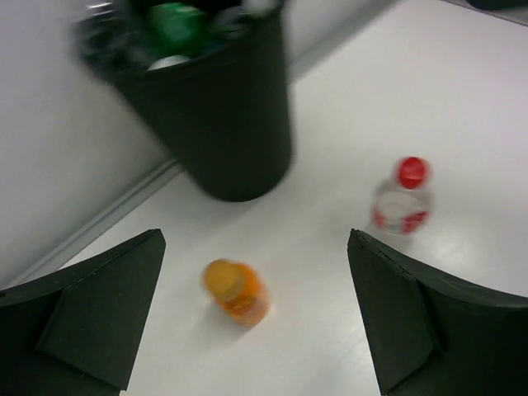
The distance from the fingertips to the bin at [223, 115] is 22.1 centimetres.
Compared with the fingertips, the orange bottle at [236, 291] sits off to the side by 2.5 centimetres left.
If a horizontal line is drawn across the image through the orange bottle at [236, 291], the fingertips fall above it.
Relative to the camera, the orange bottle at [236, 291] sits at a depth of 33.7 centimetres.
